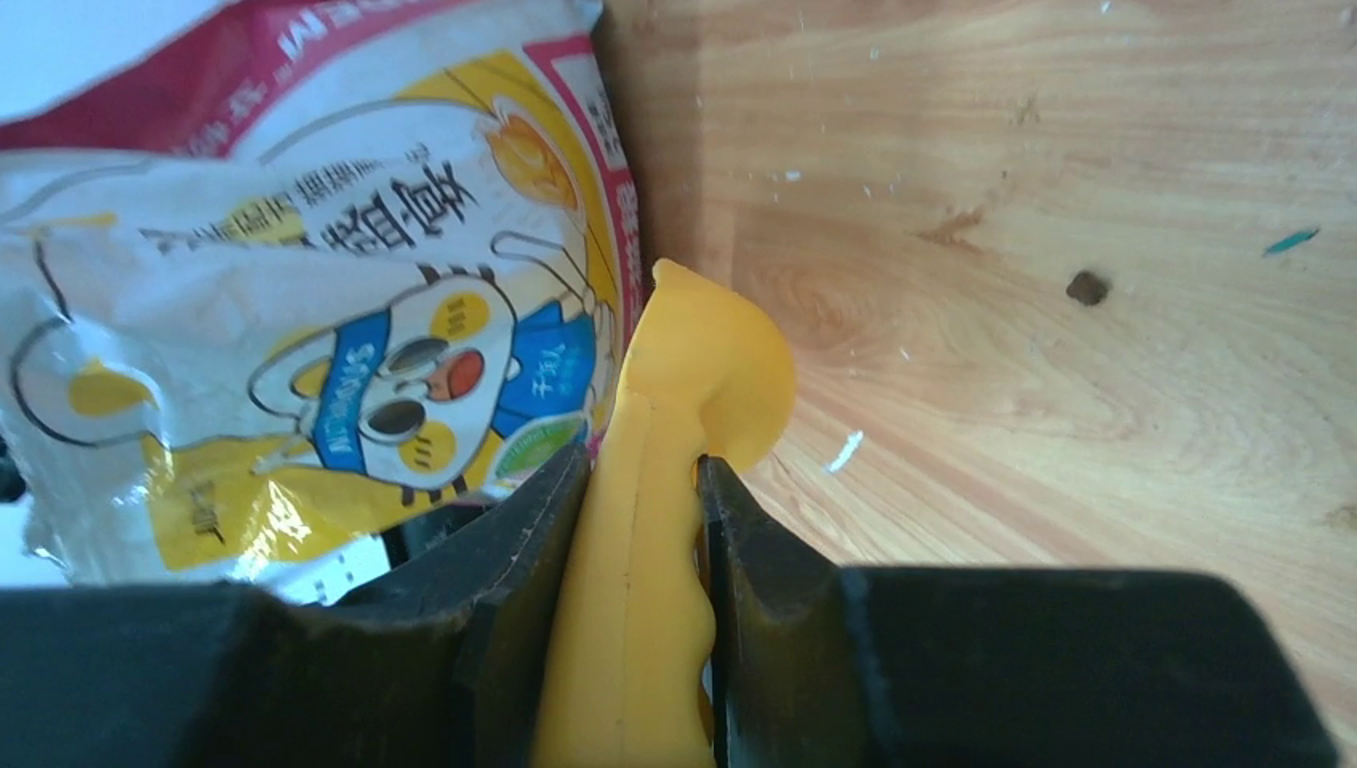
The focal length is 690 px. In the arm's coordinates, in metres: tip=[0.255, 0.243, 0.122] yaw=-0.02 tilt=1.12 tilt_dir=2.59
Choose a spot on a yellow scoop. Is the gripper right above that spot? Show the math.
Yellow scoop: pixel (709, 380)
Going straight down, the gripper lands at: (982, 366)
Offset right in the image: about -0.018 m
Offset up in the image: about 0.007 m, after correcting for the viewing angle (in raw pixels, the point is below the landing spot)
Image right, in the arm's axes = (cos(yaw), sin(yaw)) = (cos(-0.02), sin(-0.02)) = (1.000, -0.020)
Image up, in the arm's axes = (-sin(yaw), cos(yaw)) = (0.020, 1.000)
Move = offset right * image right + offset up * image up = -0.018 * (1.000, -0.020) + 0.007 * (0.020, 1.000) = (-0.018, 0.007) m
Goal = tip + move = (0.255, 0.243) + (-0.018, 0.007) = (0.237, 0.250) m
Length of the move = sqrt((-0.018)^2 + 0.007^2) = 0.019 m
Lined up (within 0.02 m)? 0.019 < 0.02, so yes
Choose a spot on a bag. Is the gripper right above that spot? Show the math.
Bag: pixel (317, 319)
Going straight down, the gripper lands at: (982, 366)
Offset right in the image: about -0.107 m
Offset up in the image: about 0.012 m
Image right, in the arm's axes = (cos(yaw), sin(yaw)) = (cos(-0.02), sin(-0.02)) = (1.000, -0.020)
Image up, in the arm's axes = (-sin(yaw), cos(yaw)) = (0.020, 1.000)
Move = offset right * image right + offset up * image up = -0.107 * (1.000, -0.020) + 0.012 * (0.020, 1.000) = (-0.107, 0.014) m
Goal = tip + move = (0.255, 0.243) + (-0.107, 0.014) = (0.148, 0.257) m
Length of the move = sqrt((-0.107)^2 + 0.014^2) = 0.108 m
Lined up (within 0.02 m)? 0.108 >= 0.02, so no
